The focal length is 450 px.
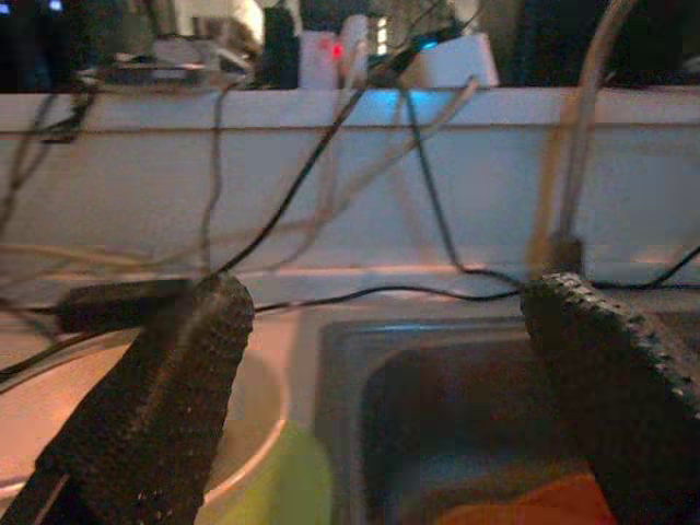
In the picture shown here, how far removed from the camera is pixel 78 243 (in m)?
0.474

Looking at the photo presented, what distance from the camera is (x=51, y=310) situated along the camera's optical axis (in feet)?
1.519

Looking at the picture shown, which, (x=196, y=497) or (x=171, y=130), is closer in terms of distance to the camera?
(x=196, y=497)

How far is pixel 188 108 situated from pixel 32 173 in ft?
0.576

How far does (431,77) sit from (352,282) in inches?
9.06

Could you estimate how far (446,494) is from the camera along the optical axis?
0.438 meters

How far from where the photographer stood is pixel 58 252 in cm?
47.4

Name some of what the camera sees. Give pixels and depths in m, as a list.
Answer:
- green plate [278,486]: 0.254 m

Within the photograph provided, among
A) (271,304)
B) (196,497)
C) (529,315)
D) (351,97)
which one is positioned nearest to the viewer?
(196,497)

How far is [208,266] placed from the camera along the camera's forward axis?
485mm

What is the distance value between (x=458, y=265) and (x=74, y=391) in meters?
0.385

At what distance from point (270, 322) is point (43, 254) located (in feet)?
0.849

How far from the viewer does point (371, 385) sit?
381 mm

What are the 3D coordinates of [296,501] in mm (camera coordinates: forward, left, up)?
(243, 30, -131)

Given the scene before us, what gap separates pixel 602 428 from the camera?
0.073m

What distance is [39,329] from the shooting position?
1.474 ft

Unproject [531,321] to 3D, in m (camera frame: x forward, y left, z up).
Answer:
(0.099, -0.040, -0.013)

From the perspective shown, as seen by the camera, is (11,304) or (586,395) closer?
(586,395)
